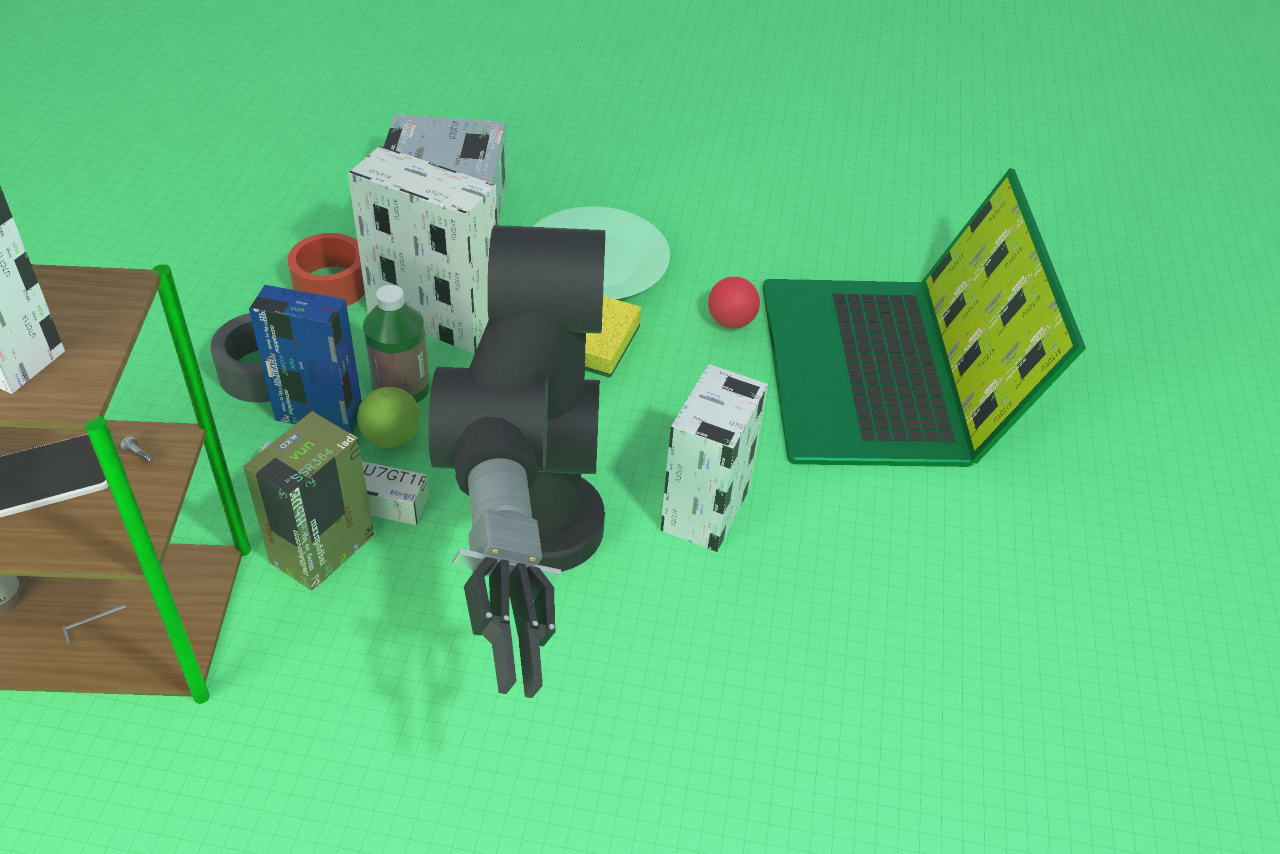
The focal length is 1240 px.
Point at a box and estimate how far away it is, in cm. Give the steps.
Position in the image: (310, 499)
Edge pixels: (257, 515), (365, 486)
Span in the image = sqrt((365 - 257)^2 + (515 - 486)^2) = 112 px
Actual span ≈ 11.0 cm
Depth = focal length * actual span / span in the image = 1240 * 11.0 / 112 = 121.8 cm
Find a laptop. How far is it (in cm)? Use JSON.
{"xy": [924, 348], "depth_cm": 157.4}
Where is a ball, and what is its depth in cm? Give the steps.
Position in the image: (734, 302)
Edge pixels: (734, 276), (734, 328)
Span in the image = 328 - 276 = 52 px
Actual span ≈ 6.5 cm
Depth = focal length * actual span / span in the image = 1240 * 6.5 / 52 = 155.0 cm
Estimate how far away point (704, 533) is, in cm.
133.6
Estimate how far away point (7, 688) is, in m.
1.19
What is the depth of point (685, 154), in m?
1.86
